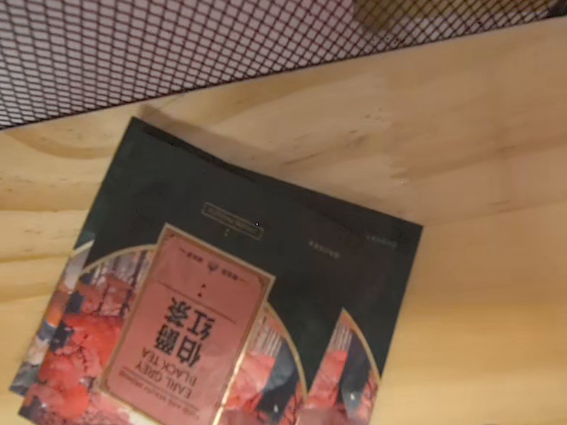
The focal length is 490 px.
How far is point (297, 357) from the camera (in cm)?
14.9
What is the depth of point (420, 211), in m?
0.16
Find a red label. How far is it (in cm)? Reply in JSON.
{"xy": [201, 296], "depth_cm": 15.3}
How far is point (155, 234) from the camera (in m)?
0.16
